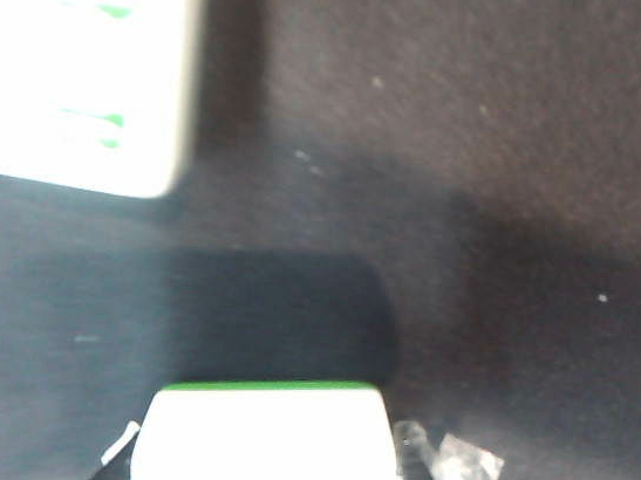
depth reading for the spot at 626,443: 12.1 cm
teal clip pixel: no teal clip in view
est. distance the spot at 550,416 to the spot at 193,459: 7.7 cm
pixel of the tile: 265,450
